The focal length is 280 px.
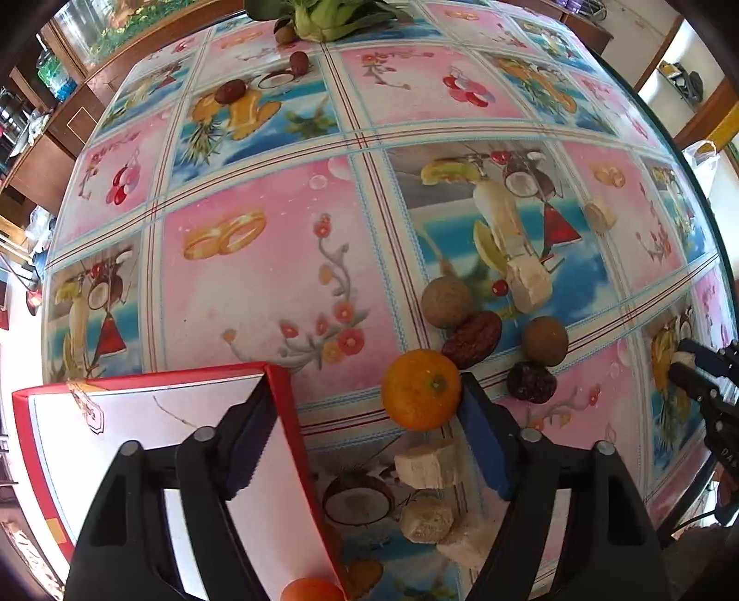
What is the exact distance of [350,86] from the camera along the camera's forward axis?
0.544 ft

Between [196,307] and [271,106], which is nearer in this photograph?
[196,307]

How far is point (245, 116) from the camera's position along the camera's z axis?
0.16 m

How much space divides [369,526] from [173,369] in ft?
0.41

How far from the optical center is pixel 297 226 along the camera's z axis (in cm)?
13.8

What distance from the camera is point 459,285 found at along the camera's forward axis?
11.3 centimetres

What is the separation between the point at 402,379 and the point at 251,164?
0.15 meters

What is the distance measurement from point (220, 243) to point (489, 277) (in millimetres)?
142

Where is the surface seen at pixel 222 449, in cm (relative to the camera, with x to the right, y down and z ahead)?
(-4.0, 4.0, 6.4)

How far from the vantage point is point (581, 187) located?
0.15 metres

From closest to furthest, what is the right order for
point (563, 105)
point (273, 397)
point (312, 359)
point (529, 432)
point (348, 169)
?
point (529, 432)
point (273, 397)
point (312, 359)
point (348, 169)
point (563, 105)

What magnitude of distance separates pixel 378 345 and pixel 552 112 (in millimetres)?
247

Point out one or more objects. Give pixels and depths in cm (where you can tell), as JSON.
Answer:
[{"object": "red-rimmed box", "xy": [116, 426]}, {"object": "orange", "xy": [421, 389], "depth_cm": 9.7}, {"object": "table", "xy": [259, 287], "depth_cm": 13.1}]

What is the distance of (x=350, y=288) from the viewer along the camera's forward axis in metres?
0.13

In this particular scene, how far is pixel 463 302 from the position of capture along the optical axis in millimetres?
112

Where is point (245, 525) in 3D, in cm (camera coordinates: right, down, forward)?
(-6.0, 10.9, 9.9)

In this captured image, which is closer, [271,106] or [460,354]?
[460,354]

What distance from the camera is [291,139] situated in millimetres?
152
